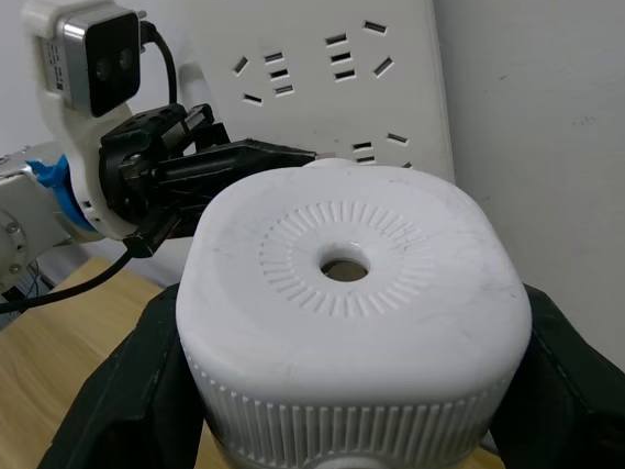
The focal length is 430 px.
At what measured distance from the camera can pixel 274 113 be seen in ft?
0.612

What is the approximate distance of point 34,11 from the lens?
154 mm

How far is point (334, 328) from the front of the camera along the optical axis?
0.206 feet

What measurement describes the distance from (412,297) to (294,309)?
0.019m

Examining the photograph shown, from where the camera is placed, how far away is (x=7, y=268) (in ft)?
0.694

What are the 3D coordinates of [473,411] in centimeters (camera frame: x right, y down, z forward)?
(2.3, 2.6, 6.2)

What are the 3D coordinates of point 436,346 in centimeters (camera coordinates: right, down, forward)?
(1.7, 1.6, 6.1)

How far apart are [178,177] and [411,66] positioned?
10.6cm

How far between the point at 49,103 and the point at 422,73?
15.1 centimetres

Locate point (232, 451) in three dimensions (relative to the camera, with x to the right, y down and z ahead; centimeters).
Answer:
(-1.3, 3.6, 7.0)

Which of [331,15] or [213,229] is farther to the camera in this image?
[331,15]

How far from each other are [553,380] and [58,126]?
194 mm

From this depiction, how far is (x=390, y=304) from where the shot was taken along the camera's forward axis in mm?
67

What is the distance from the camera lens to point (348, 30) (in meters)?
0.161

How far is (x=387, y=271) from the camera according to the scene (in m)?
0.074

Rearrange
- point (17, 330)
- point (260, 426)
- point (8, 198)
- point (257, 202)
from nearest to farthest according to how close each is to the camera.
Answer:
point (260, 426), point (257, 202), point (8, 198), point (17, 330)

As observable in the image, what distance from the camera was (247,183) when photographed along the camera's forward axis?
0.090m

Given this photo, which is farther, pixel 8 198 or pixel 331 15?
pixel 8 198

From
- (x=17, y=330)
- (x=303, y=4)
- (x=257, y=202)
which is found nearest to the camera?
(x=257, y=202)

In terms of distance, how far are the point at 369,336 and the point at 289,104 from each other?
141mm

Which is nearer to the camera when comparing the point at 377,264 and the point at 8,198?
the point at 377,264

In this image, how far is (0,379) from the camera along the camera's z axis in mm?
449

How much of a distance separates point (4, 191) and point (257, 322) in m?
0.205
